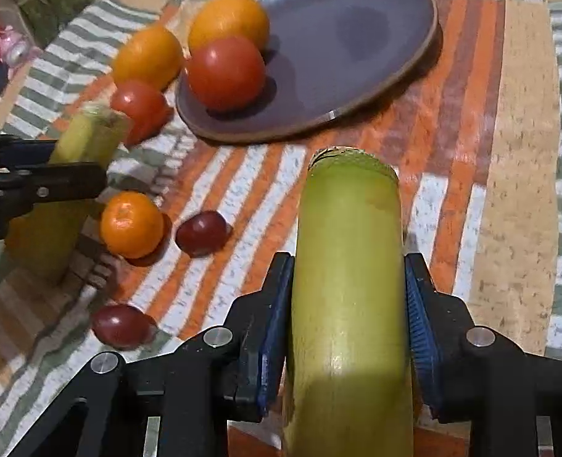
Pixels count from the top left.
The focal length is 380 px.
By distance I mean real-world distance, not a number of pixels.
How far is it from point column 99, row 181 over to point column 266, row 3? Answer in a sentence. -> Measured in 3D, the distance from point column 99, row 181 to point column 266, row 3 is 8.5 inches.
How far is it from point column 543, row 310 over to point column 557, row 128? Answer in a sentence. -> Measured in 3D, the distance from point column 543, row 310 to point column 557, row 128 is 3.7 inches.
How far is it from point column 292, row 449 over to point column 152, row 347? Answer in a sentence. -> Measured in 3D, the distance from point column 292, row 449 to point column 152, row 347 is 4.0 inches.
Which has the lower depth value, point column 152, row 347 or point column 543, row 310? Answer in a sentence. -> Checking point column 152, row 347 against point column 543, row 310, the one with less depth is point column 543, row 310.
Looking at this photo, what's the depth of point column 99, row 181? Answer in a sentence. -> From the viewpoint of this photo, point column 99, row 181 is 7.1 inches away.
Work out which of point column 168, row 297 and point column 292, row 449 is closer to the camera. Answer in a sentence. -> Between point column 168, row 297 and point column 292, row 449, the one more in the foreground is point column 292, row 449.
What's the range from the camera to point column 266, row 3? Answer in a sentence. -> The camera sees point column 266, row 3 at a depth of 11.4 inches.
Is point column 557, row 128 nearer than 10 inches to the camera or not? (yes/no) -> yes
